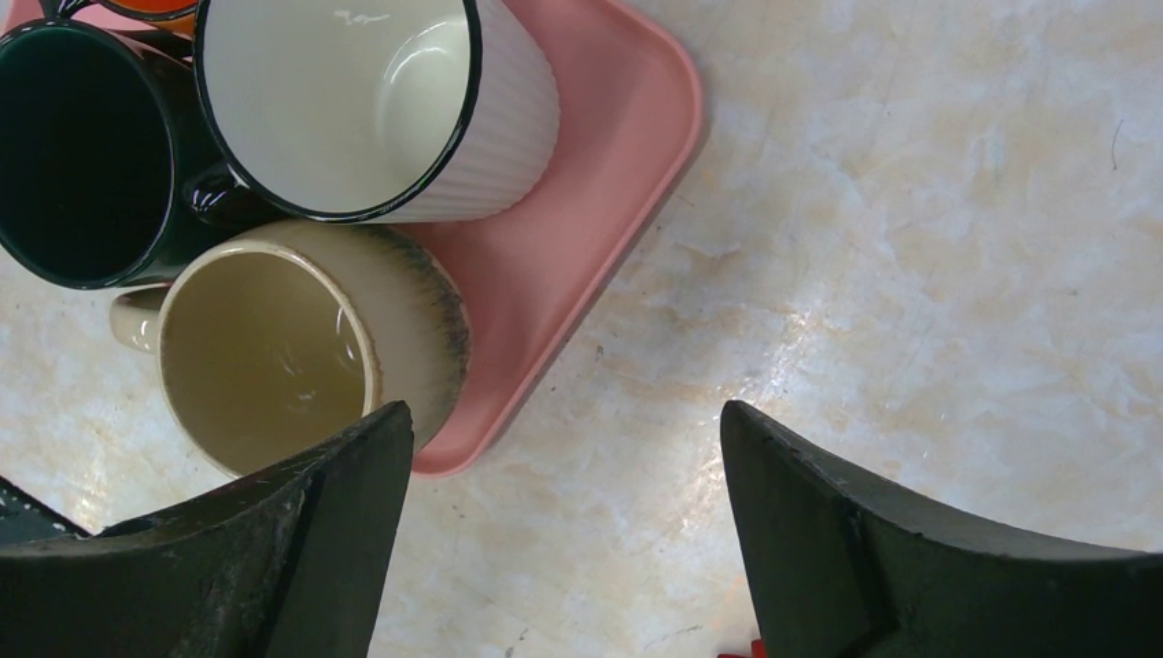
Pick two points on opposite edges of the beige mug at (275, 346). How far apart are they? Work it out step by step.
Physical span ≈ 10.5 cm
Edges: (157, 363), (464, 319)
Apparent span = √((464 - 157)² + (363 - 319)²) = 310 px
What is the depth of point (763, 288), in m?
0.243
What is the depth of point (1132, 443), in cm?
22.4
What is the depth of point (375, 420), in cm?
12.3
